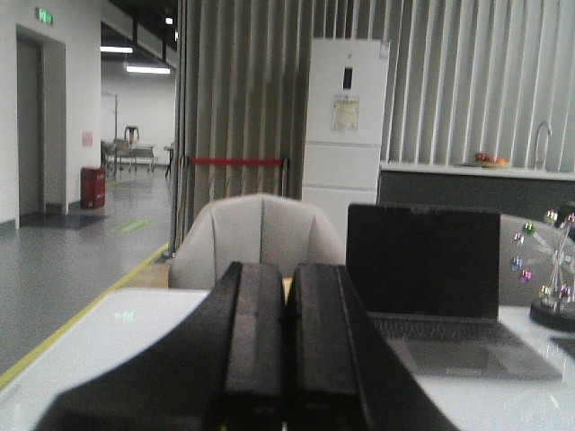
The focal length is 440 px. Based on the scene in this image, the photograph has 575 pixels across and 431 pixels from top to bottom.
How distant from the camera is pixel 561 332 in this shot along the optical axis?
32.51 inches

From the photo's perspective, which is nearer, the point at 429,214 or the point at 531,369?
the point at 531,369

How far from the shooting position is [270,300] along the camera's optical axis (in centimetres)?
10.1

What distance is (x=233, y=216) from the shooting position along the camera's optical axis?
4.008 feet

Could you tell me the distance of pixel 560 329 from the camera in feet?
2.74

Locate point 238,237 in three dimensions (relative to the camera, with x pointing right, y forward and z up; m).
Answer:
(-0.138, 1.221, -0.116)

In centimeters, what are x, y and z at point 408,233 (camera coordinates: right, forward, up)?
(23.3, 85.6, -7.3)

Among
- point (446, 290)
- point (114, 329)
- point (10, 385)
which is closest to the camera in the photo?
point (10, 385)

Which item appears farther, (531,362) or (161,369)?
(531,362)

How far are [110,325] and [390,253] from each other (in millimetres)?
518

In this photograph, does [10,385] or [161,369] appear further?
[10,385]

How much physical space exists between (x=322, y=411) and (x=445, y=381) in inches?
24.95

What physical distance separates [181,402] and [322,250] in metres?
1.11

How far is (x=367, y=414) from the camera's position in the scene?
0.221 ft

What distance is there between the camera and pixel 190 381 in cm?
7.1

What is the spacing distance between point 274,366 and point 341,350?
13 millimetres

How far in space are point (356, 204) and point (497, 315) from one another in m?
0.34

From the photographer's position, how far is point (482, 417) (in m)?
0.54

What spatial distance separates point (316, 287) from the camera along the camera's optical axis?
10.4cm

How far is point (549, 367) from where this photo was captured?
0.66m

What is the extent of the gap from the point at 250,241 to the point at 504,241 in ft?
2.11

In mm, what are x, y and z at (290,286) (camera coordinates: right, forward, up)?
(1, 111, -23)

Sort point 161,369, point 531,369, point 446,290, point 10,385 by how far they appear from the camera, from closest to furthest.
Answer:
point 161,369
point 10,385
point 531,369
point 446,290
